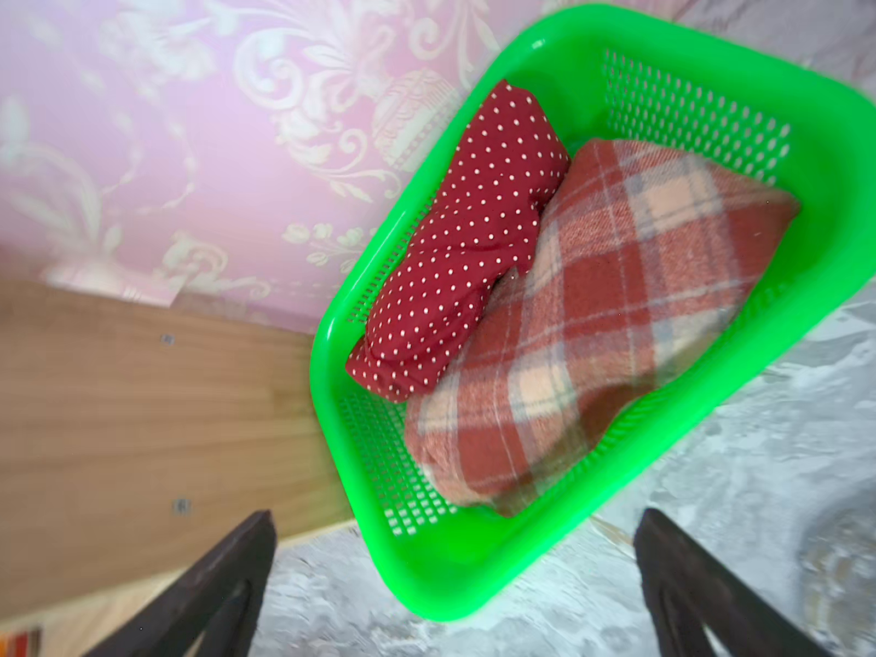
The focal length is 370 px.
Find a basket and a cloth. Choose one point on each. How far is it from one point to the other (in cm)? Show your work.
Basket: at (626, 76), depth ~ 25.8 cm
Cloth: at (662, 231), depth ~ 21.7 cm
Offset in the image plane ~ 11.1 cm
Depth offset = 25.8 - 21.7 = 4.1 cm
Distance = sqrt(offset in the image plane**2 + depth offset**2) = sqrt(11.1**2 + 4.1**2) = 11.8 cm
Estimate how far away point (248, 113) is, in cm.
26.1
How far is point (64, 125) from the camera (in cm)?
22.6
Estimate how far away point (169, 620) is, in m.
0.06
